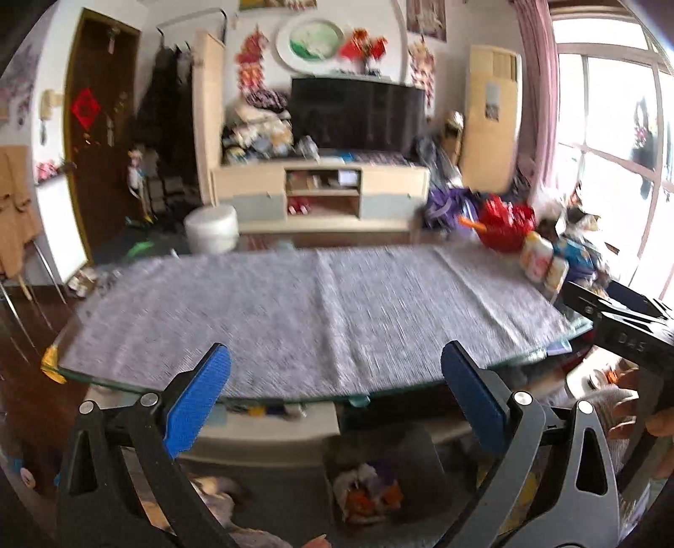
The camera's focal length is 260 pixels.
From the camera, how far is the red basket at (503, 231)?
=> 61.8 centimeters
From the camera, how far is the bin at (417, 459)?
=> 33.6 centimeters
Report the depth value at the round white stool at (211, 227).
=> 123.9 centimeters
